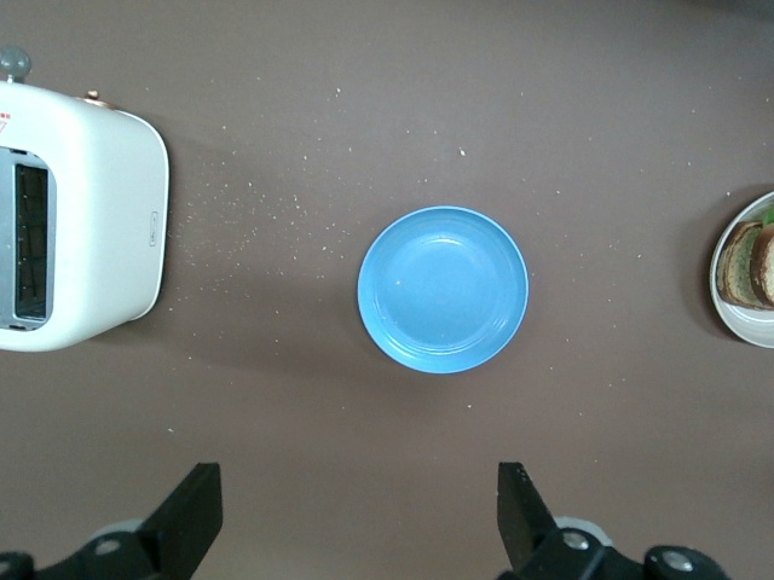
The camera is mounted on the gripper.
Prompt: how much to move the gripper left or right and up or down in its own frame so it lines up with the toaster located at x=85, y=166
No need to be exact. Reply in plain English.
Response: Aligning the claw with the toaster located at x=85, y=166 in the gripper frame takes 9 in to the left and 6 in up.

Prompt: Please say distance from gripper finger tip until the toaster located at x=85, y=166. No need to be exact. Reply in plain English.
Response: Measured at the fingertips, my distance to the toaster located at x=85, y=166 is 14 in.

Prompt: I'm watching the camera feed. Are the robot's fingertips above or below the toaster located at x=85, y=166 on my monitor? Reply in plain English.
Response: In the picture, the robot's fingertips are below the toaster located at x=85, y=166.

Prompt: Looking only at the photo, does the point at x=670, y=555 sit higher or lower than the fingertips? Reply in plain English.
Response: The point at x=670, y=555 is lower in the photo.

